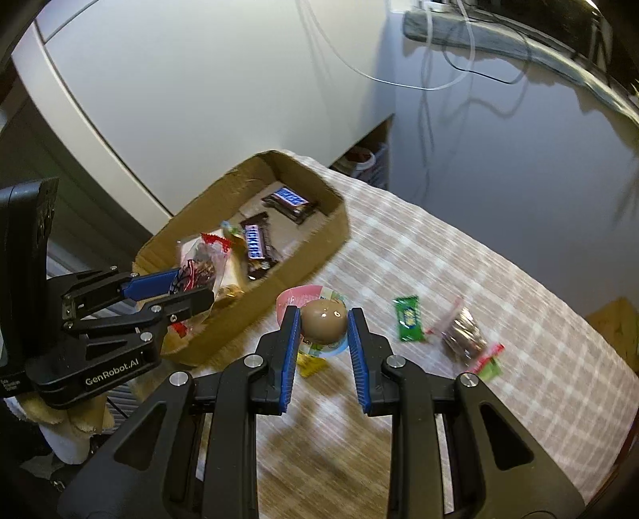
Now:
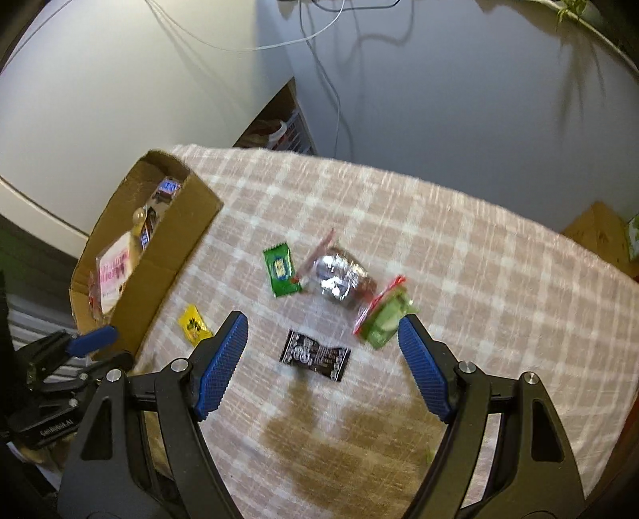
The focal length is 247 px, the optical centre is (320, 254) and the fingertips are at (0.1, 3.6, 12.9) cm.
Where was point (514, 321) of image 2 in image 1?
[555, 390]
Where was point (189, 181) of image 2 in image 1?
[341, 210]
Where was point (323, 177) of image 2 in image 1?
[450, 243]
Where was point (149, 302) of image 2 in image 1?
[253, 313]
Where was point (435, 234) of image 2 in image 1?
[522, 315]
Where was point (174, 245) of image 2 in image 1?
[301, 266]
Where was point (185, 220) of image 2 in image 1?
[321, 245]
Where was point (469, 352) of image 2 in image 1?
[524, 407]
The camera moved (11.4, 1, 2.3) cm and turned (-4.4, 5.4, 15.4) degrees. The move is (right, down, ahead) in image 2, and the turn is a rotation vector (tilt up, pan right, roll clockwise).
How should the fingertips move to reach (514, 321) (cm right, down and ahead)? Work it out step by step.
Same point in image 1: (555, 390)
Lens distortion: too large to triangulate
Depth by eye ≈ 15.5 cm
Right of the camera ≈ 16.5 cm
Down from the camera ≈ 5.7 cm
Offset = (right, down, depth) - fingertips = (16.5, 5.7, 15.5) - (0.1, 3.6, 12.9) = (16.4, 2.1, 2.6) cm
Would the fingertips close on that exact spot? no
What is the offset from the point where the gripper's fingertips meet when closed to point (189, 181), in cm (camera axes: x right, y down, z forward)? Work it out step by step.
Same point in image 1: (341, 210)
Lens distortion: too large to triangulate
Depth by eye ≈ 21.4 cm
Right of the camera ≈ -13.1 cm
Down from the camera ≈ -7.2 cm
Offset = (right, down, depth) - fingertips = (-13.1, -7.2, 21.4) - (0.1, 3.6, 12.9) = (-13.2, -10.8, 8.5) cm
Would the fingertips close on that exact spot? no
